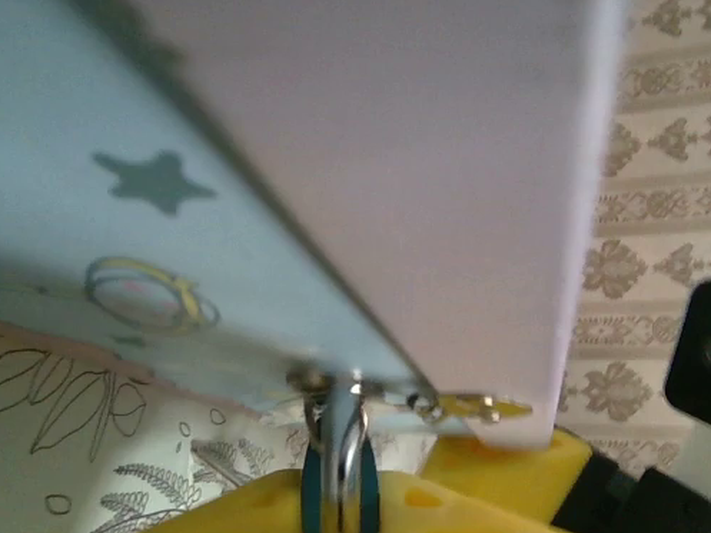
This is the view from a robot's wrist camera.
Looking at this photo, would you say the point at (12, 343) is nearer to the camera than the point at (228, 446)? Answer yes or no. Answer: Yes
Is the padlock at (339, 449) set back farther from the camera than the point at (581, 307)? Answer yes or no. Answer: No
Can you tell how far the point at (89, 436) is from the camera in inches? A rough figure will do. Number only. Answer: 4
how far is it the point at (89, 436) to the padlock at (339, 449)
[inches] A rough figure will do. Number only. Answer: 2
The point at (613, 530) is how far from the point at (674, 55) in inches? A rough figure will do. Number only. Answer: 25
